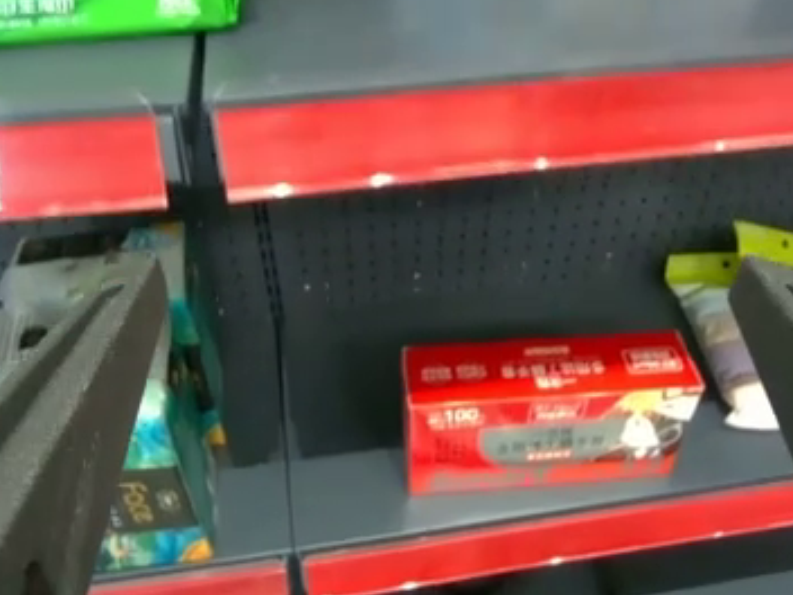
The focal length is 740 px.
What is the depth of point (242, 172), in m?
0.330
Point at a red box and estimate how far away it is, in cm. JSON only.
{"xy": [546, 411], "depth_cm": 59.0}
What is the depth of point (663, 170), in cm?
76.0
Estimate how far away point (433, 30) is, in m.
0.370
